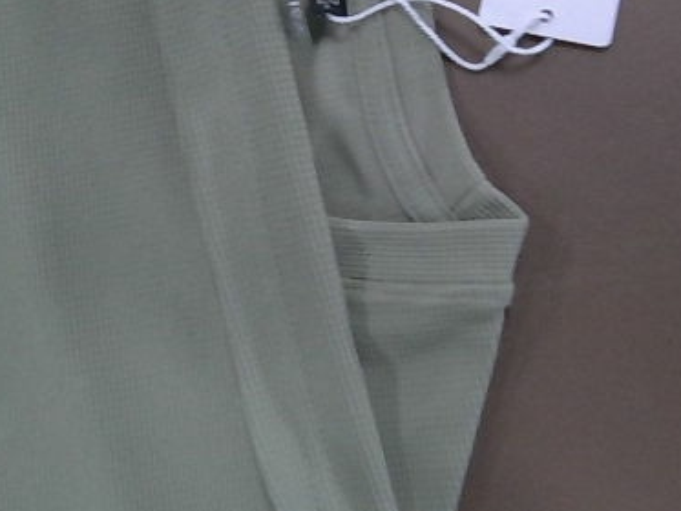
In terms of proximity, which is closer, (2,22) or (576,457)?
(576,457)

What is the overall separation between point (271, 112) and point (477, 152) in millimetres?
65

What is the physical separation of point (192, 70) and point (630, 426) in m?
0.17

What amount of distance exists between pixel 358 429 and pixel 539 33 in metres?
0.13

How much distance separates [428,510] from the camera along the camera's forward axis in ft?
0.84

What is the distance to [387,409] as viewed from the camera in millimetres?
259

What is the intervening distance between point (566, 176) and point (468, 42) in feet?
0.17

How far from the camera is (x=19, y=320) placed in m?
0.28

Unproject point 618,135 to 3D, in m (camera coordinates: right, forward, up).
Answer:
(0.083, 0.245, 0.035)

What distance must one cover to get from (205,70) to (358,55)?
49 millimetres

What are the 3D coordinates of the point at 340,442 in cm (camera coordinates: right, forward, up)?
(0.0, 25.7, -5.5)

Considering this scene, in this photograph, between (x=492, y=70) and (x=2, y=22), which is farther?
(x=2, y=22)

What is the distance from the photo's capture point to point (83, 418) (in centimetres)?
27.7

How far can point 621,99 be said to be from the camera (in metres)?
0.24

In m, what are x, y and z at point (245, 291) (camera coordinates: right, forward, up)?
(-0.028, 0.258, -0.011)

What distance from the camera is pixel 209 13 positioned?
26.5 cm

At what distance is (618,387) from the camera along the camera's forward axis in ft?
0.81

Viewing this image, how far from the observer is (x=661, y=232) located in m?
0.24

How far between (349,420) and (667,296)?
0.10 m

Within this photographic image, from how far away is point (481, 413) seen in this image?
0.826 feet

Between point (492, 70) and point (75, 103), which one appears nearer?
point (492, 70)
